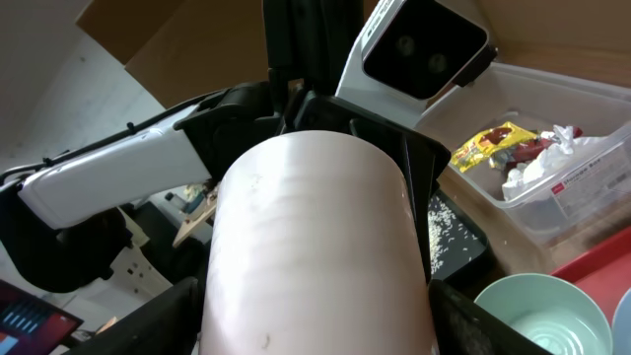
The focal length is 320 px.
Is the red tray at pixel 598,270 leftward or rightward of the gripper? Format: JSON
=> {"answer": "right"}
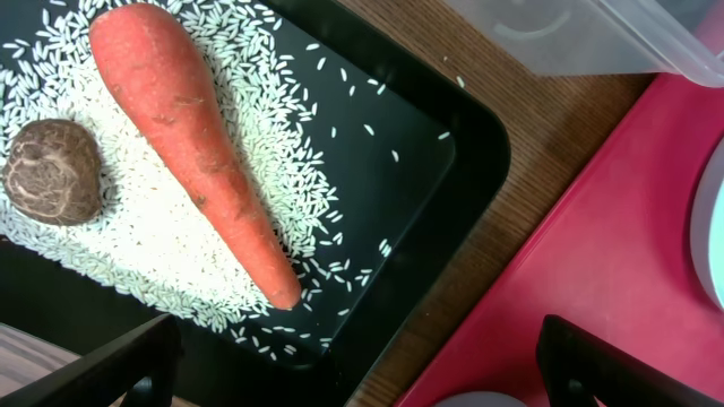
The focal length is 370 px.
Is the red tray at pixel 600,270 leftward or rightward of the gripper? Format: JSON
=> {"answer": "right"}
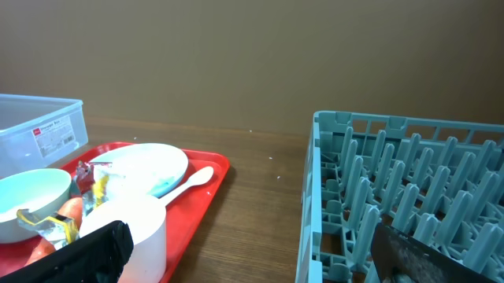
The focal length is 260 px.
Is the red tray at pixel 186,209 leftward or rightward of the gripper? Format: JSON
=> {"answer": "left"}
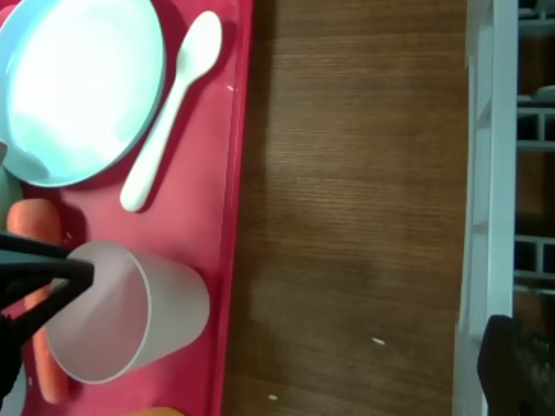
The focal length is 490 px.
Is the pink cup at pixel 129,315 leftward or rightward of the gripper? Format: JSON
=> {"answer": "left"}
